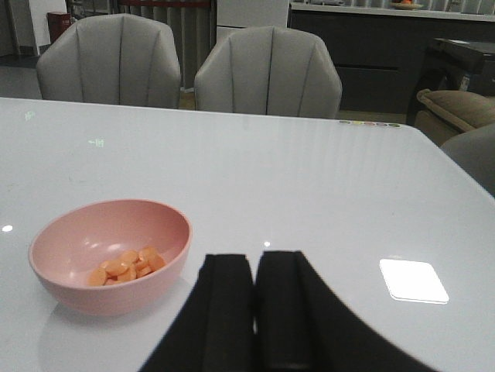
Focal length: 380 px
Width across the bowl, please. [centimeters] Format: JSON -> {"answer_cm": 12.5}
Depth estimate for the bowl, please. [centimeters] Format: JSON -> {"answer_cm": 37.3}
